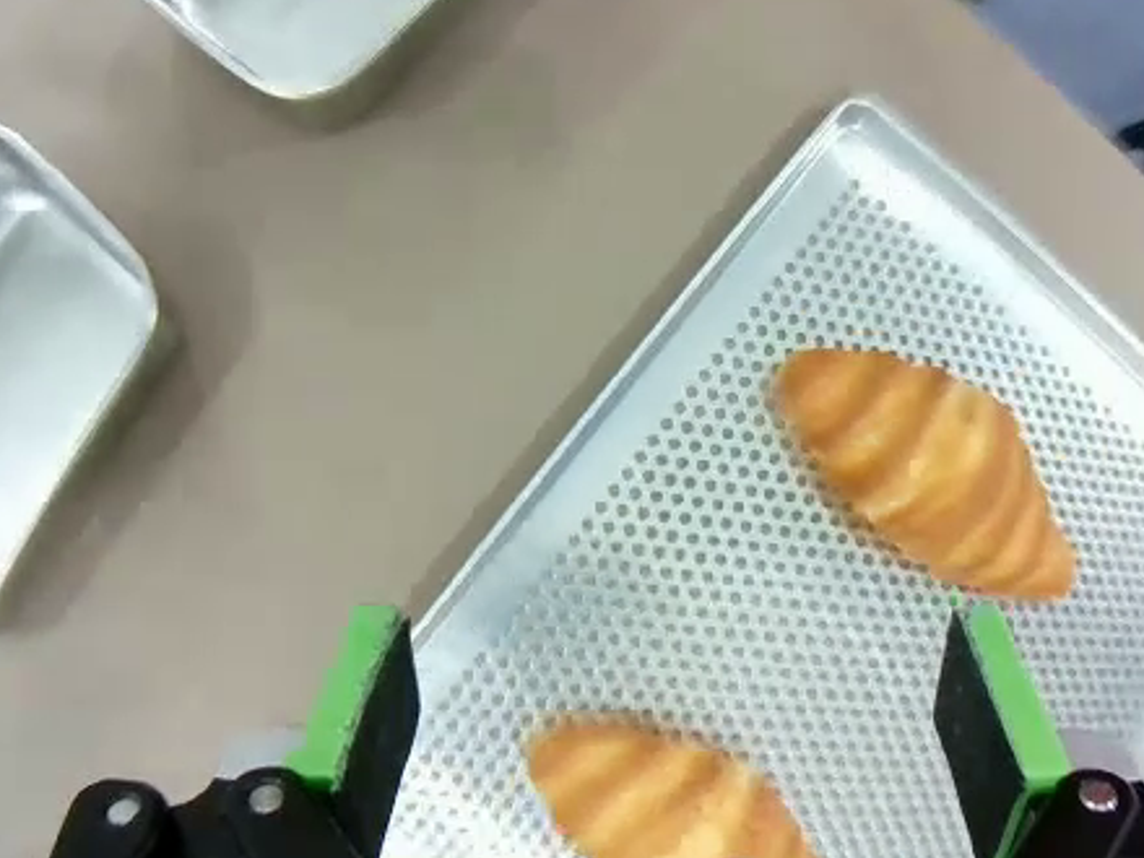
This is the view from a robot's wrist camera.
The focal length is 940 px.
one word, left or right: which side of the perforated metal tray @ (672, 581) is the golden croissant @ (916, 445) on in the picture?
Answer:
Right
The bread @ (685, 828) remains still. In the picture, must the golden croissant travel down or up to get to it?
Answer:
Down
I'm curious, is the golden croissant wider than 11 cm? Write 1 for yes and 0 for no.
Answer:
0
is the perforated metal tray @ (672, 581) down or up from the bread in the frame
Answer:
Up
